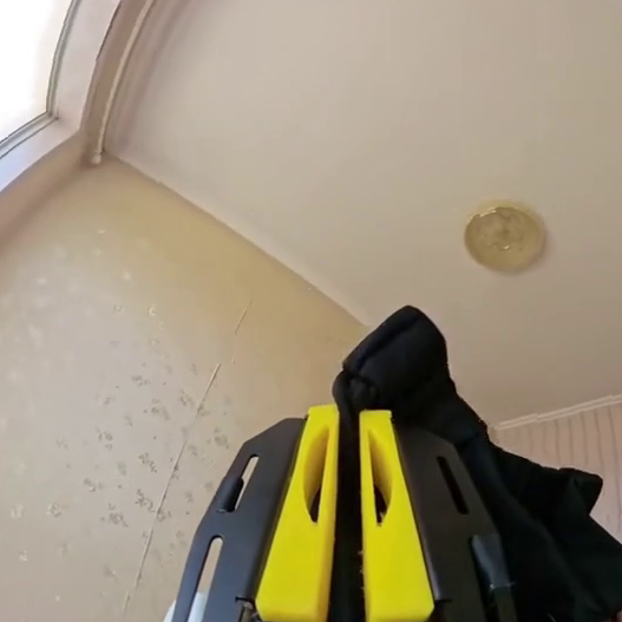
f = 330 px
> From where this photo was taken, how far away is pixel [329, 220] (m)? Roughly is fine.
2.3 m
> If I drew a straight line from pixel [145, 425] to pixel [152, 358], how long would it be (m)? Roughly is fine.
0.4 m
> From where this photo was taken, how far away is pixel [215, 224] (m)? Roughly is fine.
2.5 m
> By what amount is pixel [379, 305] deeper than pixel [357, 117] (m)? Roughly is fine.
1.0 m
